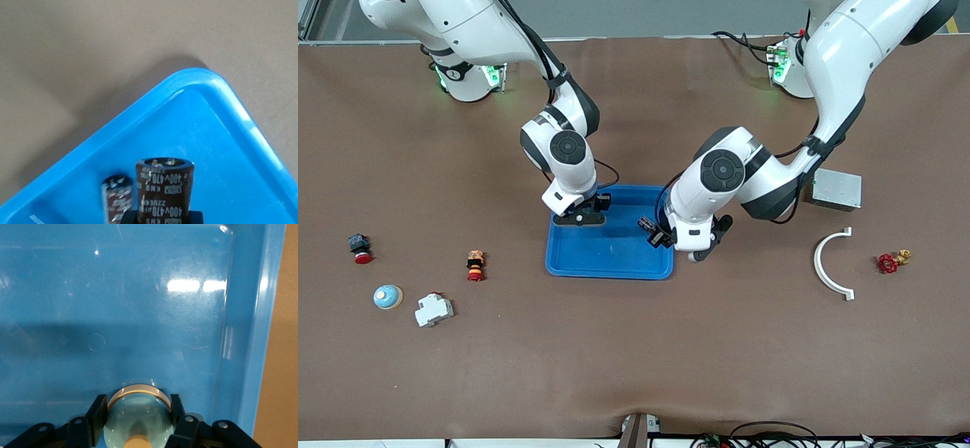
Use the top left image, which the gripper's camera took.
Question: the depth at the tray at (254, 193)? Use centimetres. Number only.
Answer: 30.5

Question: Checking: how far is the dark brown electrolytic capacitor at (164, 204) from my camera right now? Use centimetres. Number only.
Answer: 13.8

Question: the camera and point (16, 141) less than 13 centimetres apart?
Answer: No

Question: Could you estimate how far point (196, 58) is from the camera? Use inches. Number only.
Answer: 10.4

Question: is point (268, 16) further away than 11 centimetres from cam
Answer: Yes

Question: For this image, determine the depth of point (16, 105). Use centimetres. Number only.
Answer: 27.8

